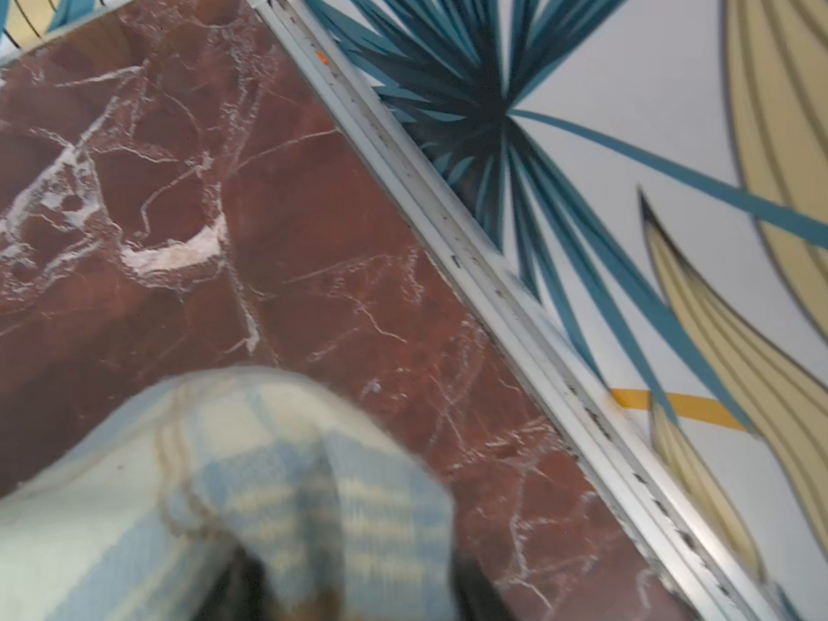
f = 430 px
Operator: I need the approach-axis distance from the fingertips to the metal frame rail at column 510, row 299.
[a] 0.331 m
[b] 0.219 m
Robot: b
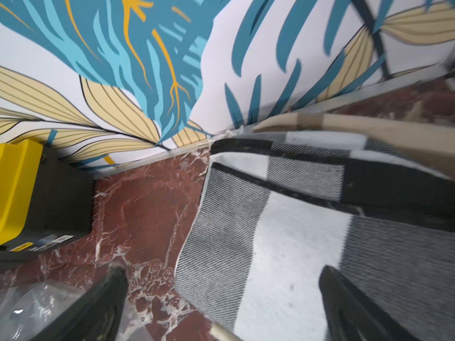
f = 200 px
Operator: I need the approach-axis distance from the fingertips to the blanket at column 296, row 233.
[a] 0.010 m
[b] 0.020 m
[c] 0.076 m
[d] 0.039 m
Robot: c
